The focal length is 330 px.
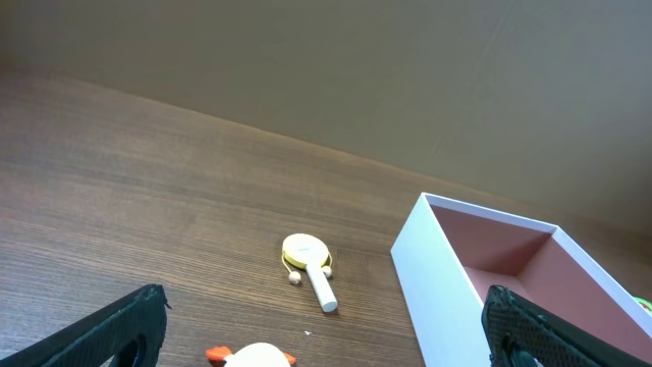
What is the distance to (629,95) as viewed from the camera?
0.57 metres

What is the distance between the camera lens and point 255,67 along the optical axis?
0.54m

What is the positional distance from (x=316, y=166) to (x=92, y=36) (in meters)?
0.41

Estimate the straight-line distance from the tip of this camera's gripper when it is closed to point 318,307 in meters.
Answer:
0.22

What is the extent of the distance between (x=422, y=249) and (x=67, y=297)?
310 mm

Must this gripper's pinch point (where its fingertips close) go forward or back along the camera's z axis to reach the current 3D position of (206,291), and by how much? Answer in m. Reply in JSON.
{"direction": "forward", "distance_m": 0.189}

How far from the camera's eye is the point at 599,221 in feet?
2.38

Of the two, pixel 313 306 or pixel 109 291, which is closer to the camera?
pixel 109 291

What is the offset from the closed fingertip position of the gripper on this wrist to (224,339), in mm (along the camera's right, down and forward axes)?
(-78, 86, 157)

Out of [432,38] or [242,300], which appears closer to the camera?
[242,300]

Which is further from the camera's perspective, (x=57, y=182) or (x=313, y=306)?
(x=57, y=182)

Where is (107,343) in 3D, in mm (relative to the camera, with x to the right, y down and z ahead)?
(-48, 34, 71)

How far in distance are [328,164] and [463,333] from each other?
35.6 cm

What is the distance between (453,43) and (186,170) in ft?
1.47

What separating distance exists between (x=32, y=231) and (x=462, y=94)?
599mm

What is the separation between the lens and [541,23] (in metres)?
0.51

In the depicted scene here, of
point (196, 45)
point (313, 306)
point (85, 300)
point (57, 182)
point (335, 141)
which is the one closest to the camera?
point (85, 300)

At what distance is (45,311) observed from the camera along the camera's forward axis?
0.758 feet

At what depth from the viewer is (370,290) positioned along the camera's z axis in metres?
0.34

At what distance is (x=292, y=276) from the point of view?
321mm

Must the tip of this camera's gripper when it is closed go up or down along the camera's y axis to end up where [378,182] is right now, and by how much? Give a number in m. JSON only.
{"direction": "up", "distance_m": 0.036}

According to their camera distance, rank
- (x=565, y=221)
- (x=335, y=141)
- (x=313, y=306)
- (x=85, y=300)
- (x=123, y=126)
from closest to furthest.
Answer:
(x=85, y=300) → (x=313, y=306) → (x=123, y=126) → (x=335, y=141) → (x=565, y=221)

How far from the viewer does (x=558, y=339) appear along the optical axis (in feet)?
0.21

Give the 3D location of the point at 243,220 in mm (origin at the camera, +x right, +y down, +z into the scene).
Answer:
(-95, 41, 375)

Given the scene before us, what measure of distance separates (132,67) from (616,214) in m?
0.99

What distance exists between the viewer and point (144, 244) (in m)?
0.31

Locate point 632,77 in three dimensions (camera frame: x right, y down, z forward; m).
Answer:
(0.518, -0.181, 0.558)
